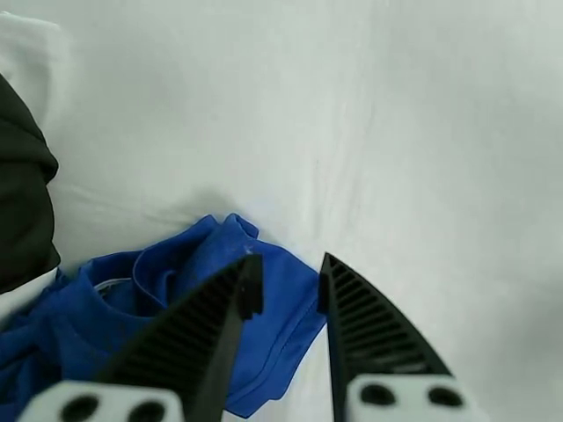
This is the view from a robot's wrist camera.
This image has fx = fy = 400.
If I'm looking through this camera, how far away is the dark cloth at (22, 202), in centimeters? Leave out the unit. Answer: 20.5
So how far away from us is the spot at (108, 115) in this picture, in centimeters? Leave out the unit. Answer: 23.6
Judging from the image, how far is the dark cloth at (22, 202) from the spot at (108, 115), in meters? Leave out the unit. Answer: 0.068
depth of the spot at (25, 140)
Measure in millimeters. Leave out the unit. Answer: 204
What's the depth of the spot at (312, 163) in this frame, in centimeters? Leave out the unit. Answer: 23.2
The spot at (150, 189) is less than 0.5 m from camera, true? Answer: yes
